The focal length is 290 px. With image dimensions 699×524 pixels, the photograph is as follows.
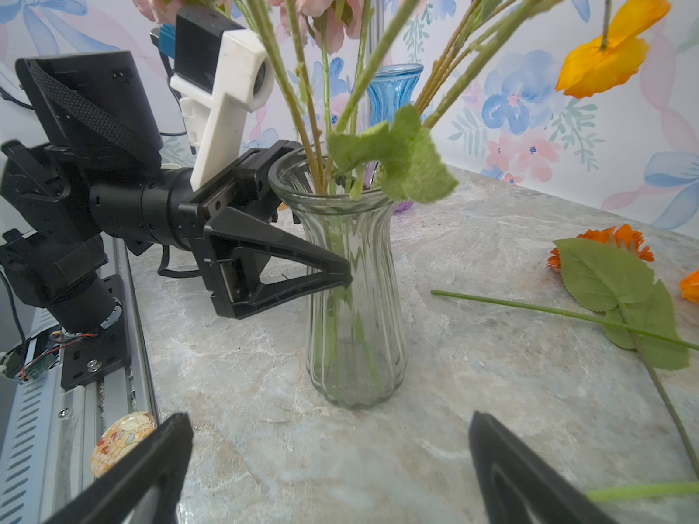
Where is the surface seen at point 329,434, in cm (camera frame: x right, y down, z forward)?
(-2.0, 15.1, 27.4)

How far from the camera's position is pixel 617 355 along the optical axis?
1.056 ft

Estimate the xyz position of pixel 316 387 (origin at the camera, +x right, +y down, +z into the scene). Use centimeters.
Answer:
(-3.6, 12.2, 30.4)

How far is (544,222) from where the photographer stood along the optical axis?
0.518m

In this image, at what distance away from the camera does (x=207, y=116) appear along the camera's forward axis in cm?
17.9

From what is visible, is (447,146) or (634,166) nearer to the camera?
(634,166)

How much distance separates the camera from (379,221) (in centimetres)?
20.1

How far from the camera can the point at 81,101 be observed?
16.3 centimetres

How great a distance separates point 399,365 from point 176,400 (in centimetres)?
23.9

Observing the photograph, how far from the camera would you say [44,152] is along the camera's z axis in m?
0.203

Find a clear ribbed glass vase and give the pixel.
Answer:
(353, 317)

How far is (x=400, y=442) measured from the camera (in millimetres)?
266

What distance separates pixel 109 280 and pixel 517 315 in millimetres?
605

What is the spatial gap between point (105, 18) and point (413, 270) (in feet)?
2.170

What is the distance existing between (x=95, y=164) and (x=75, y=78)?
0.156 feet

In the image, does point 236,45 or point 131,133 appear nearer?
point 236,45

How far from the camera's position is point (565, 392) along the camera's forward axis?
0.294 metres

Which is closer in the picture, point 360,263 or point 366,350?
point 360,263
